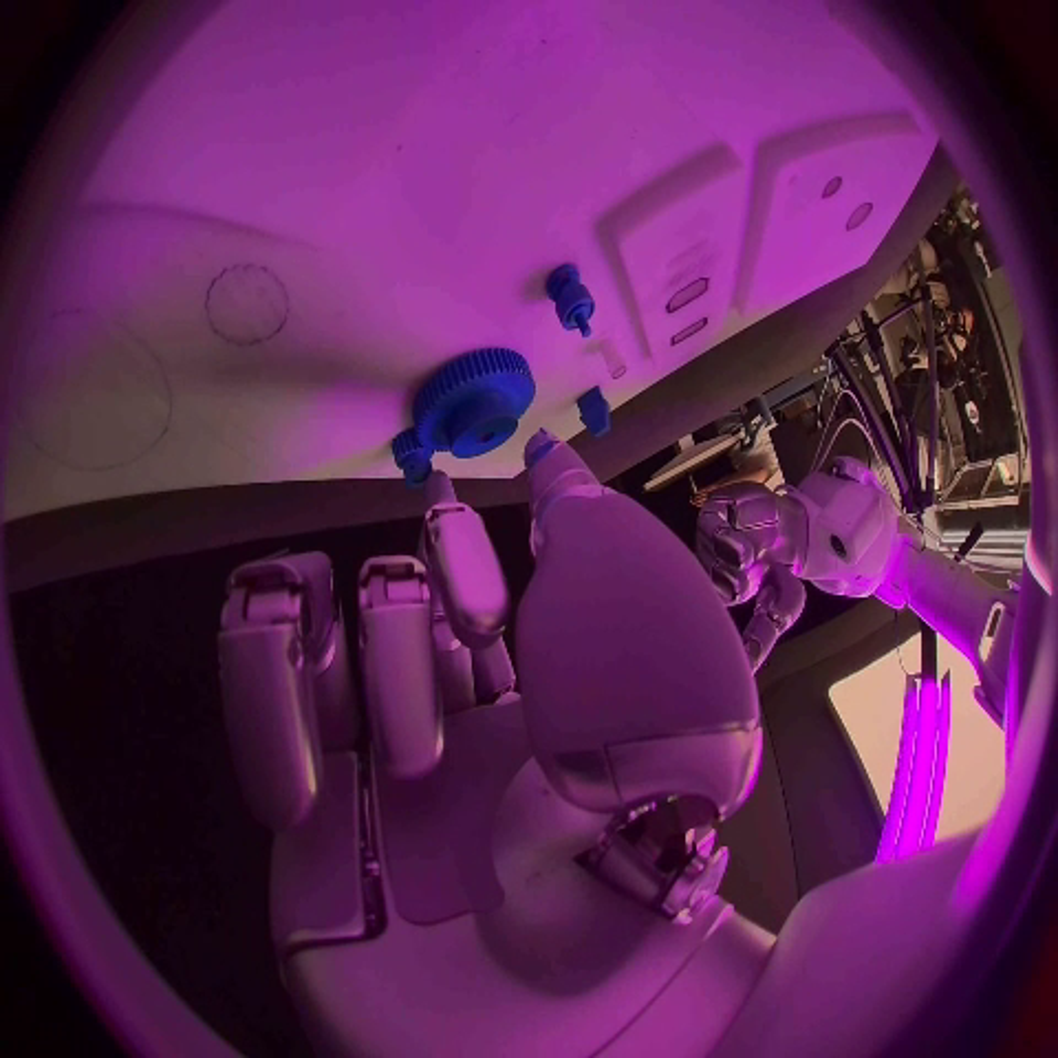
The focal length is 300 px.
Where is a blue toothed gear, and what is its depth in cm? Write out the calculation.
Pixel: (474, 402)
Edges: (430, 446), (522, 355)
Size in the image = sqrt((522 - 430)^2 + (446 - 355)^2) = 129 px
Actual size ≈ 5.4 cm
Distance = focal length * actual size / size in the image = 300 * 5.4 / 129 = 12.6 cm
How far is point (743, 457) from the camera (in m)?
1.34
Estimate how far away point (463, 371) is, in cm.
11.1
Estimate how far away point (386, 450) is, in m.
0.15
